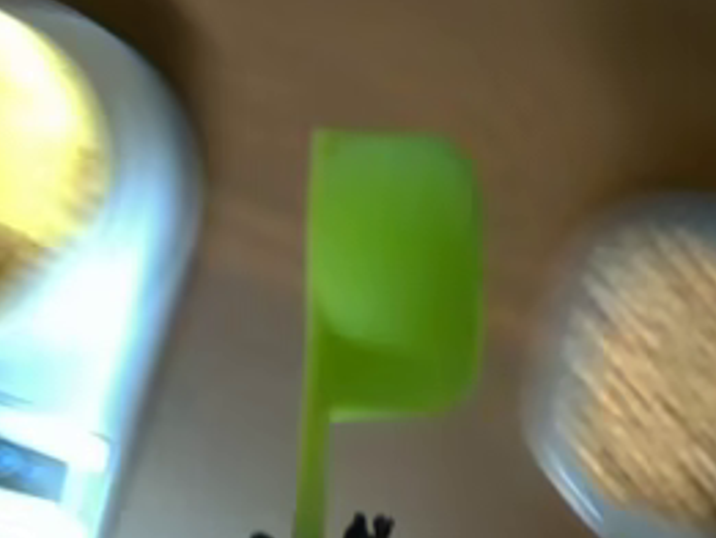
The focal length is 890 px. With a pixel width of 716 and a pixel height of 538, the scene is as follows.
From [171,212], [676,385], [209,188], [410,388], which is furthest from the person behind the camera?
[209,188]

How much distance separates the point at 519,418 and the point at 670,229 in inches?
4.24

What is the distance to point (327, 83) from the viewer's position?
15.24 inches

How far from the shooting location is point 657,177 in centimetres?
38.8

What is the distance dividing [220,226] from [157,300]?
4.3cm

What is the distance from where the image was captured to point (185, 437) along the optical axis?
376 mm

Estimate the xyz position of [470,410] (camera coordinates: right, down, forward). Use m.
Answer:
(0.047, 0.060, 0.380)

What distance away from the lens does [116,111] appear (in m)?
0.34

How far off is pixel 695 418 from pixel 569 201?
0.10 m

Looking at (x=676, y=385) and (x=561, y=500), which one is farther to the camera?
(x=561, y=500)

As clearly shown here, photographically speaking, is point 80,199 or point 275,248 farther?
point 275,248

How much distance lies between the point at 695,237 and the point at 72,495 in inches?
10.17

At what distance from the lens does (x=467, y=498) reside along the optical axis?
37.8 centimetres

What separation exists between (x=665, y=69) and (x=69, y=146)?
24.9 cm

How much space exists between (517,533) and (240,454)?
121 millimetres

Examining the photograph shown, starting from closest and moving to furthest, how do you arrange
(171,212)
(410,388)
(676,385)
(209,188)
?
(410,388), (676,385), (171,212), (209,188)

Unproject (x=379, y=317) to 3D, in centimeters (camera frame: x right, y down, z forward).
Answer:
(0.2, 0.6, 10.8)

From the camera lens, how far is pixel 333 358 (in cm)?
10.7

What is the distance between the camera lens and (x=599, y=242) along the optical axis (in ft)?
1.26

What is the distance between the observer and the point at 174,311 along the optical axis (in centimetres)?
37.9

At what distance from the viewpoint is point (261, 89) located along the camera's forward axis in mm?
386

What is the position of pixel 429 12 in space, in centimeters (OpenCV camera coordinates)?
(3.0, -11.0, 39.0)

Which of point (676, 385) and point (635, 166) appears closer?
point (676, 385)
